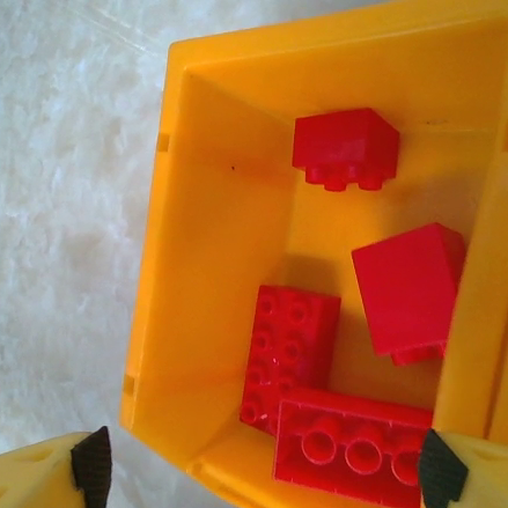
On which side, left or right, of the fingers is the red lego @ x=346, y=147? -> right
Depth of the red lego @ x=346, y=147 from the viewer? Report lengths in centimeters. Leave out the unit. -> 16.7
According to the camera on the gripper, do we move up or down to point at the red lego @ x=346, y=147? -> up
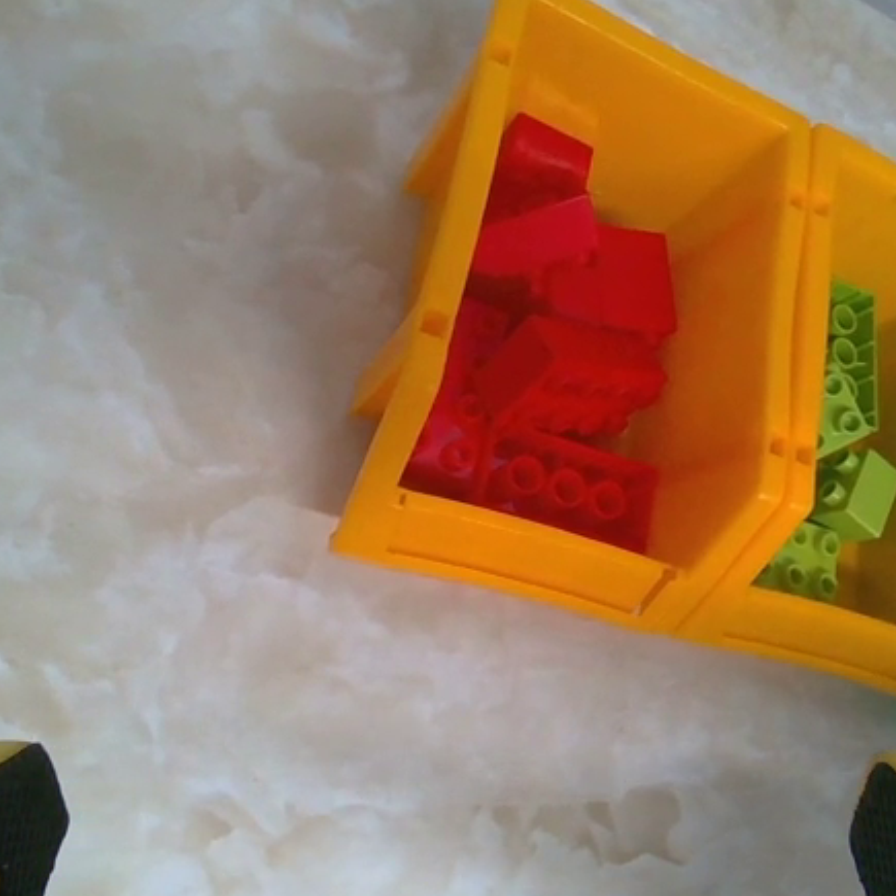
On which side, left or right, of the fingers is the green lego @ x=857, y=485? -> right
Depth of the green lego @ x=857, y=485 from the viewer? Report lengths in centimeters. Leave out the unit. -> 31.5
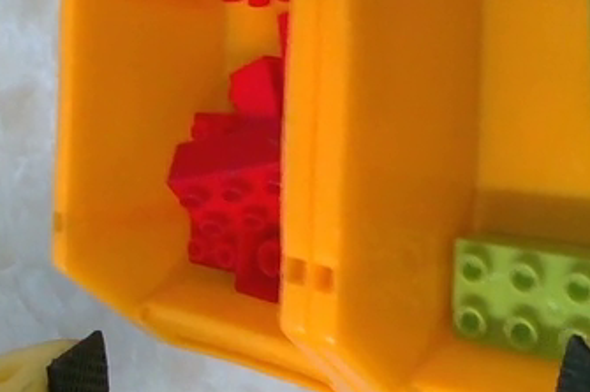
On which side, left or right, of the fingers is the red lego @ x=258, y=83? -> left
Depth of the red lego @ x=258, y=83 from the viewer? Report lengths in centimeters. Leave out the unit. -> 25.4
